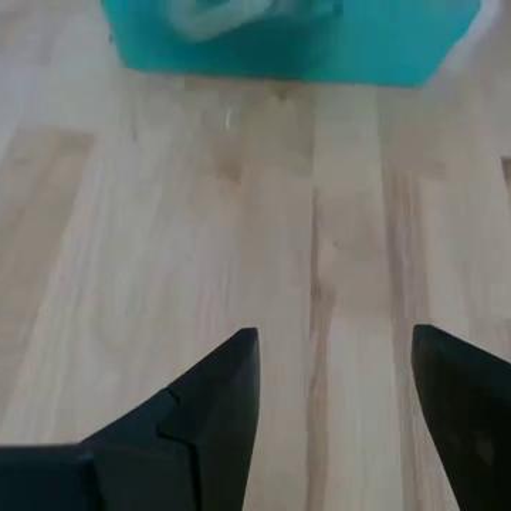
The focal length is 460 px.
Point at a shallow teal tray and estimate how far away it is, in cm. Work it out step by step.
Position in the image: (379, 43)
Edge pixels: (115, 43), (453, 43)
Apparent size = 453 - 115 = 338 px
Actual size ≈ 23.2 cm
Depth = focal length · actual size / apparent size = 460 · 23.2 / 338 = 31.6 cm
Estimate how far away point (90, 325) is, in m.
0.232
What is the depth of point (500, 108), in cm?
36.7
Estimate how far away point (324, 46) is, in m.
0.318
